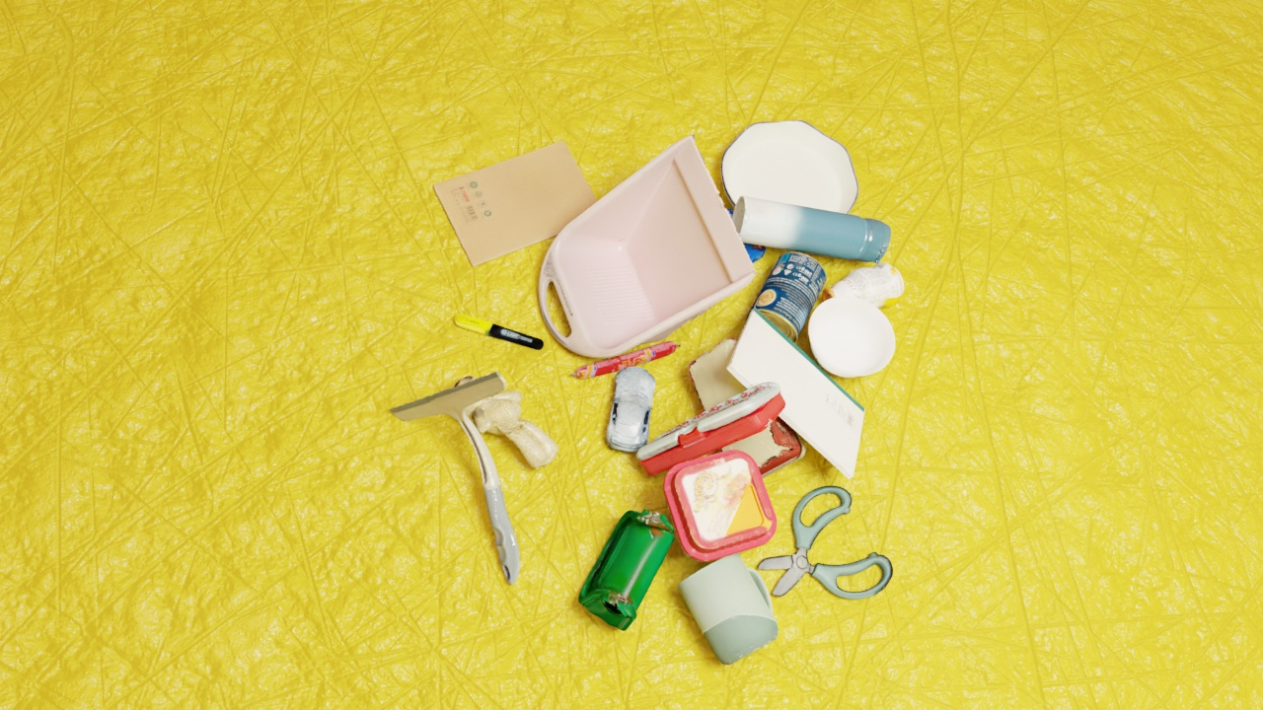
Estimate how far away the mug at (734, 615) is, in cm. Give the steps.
Edge pixels: (707, 564), (755, 651)
Physical size across the line of sight ≈ 11.6 cm
Apparent size = √((755 - 707)² + (651 - 564)²) = 99 px
Focal length ≈ 910 px
Distance from the camera = focal length · physical size / apparent size = 910 · 11.6 / 99 = 106.6 cm
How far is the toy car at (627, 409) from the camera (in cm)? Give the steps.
Edge pixels: (639, 366), (623, 451)
Physical size across the line of sight ≈ 11.3 cm
Apparent size = √((639 - 623)² + (451 - 366)²) = 86 px
Distance from the camera = focal length · physical size / apparent size = 910 · 11.3 / 86 = 119.6 cm
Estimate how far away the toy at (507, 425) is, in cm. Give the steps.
Edge pixels: (488, 397), (539, 468)
Physical size across the line of sight ≈ 10.9 cm
Apparent size = √((539 - 488)² + (468 - 397)²) = 87 px
Distance from the camera = focal length · physical size / apparent size = 910 · 10.9 / 87 = 114.0 cm
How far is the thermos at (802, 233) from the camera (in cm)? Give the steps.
Edge pixels: (732, 218), (889, 244)
Physical size across the line of sight ≈ 22.0 cm
Apparent size = √((889 - 732)² + (244 - 218)²) = 159 px
Distance from the camera = focal length · physical size / apparent size = 910 · 22.0 / 159 = 125.9 cm
